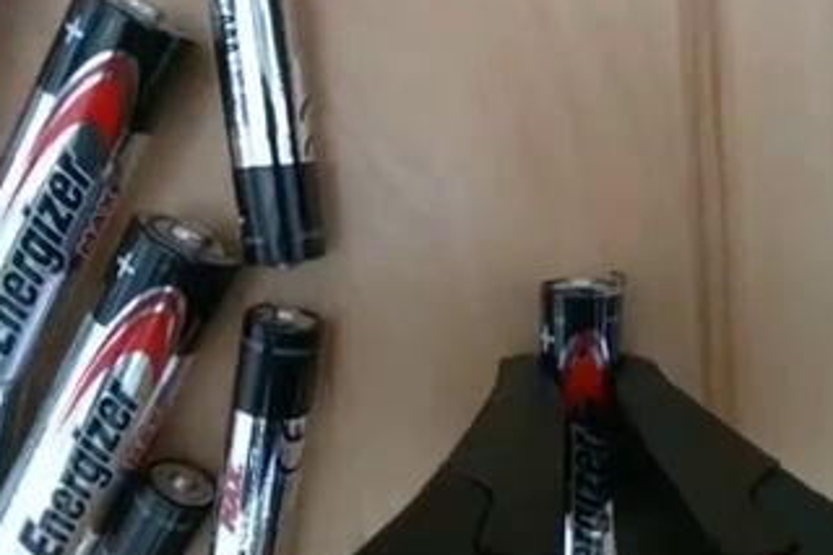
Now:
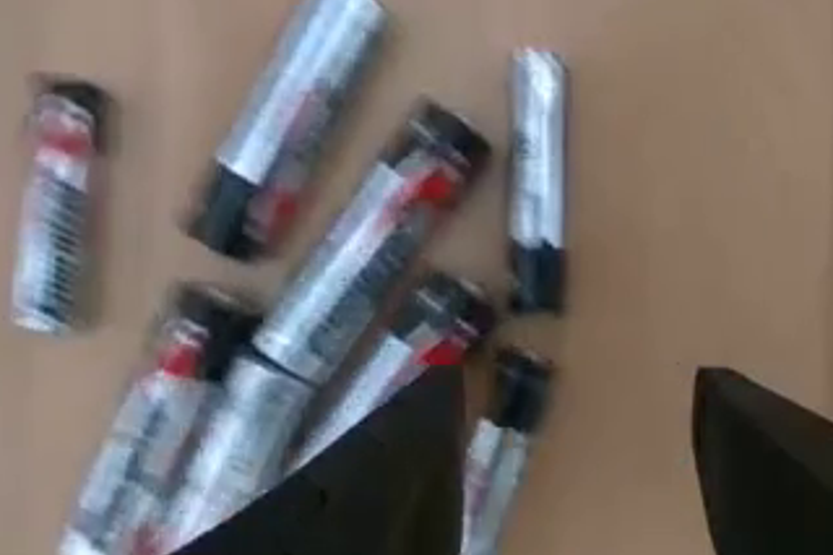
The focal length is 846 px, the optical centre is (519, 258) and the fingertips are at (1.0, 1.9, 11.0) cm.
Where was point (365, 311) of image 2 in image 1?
[53, 283]
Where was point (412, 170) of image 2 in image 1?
[73, 94]
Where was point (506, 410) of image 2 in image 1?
[255, 395]
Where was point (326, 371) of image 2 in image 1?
[14, 364]
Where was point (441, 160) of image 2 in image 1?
[109, 75]
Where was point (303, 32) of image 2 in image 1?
out of view
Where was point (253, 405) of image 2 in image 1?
out of view
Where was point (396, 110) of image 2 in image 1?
[58, 5]
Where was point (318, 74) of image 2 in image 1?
out of view
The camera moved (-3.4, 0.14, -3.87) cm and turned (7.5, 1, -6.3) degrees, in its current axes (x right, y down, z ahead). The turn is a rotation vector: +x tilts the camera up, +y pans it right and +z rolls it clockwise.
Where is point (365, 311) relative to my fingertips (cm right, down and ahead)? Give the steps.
Same point in image 1: (53, 283)
Lens distortion: small
With the camera's turn undone = (53, 283) rotated by (-7.5, -1, 6.3) degrees = (23, 342)
Disparity in x = 23 - 365 = -342 px
Pixels from centre = 23 - 519 = -496 px
Depth = (focal length * move right - pixels from centre * move ahead) / disparity = (846 * (-3.4) - (-496) * (-3.87)) / (-342) = (-2876.4 - 1919.52) / (-342) = -4795.92 / (-342) = 14.0 cm
Right of the camera = (x - centre x) * depth / focal length = (365 - 519) * 14.0 / 846 = -2.5 cm
Down from the camera = (y - centre y) * depth / focal length = (311 - 258) * 14.0 / 846 = 0.9 cm
Offset = (right, down, depth) - fingertips = (-2.5, 0.9, 14.0) - (1.0, 1.9, 11.0) = (-3.5, -1.0, 3.0) cm
Between the fingers? no
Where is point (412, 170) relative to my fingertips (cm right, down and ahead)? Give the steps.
Same point in image 1: (73, 94)
Lens distortion: small
With the camera's turn undone = (73, 94) rotated by (-7.5, -1, 6.3) degrees = (78, 158)
Disparity in x = 78 - 412 = -334 px
Pixels from centre = 78 - 519 = -441 px
Depth = (focal length * move right - pixels from centre * move ahead) / disparity = (846 * (-3.4) - (-441) * (-3.87)) / (-334) = (-2876.4 - 1706.67) / (-334) = -4583.07 / (-334) = 13.7 cm
Right of the camera = (x - centre x) * depth / focal length = (412 - 519) * 13.7 / 846 = -1.7 cm
Down from the camera = (y - centre y) * depth / focal length = (170 - 258) * 13.7 / 846 = -1.4 cm
Offset = (right, down, depth) - fingertips = (-1.7, -1.4, 13.7) - (1.0, 1.9, 11.0) = (-2.7, -3.3, 2.7) cm
Between the fingers? no
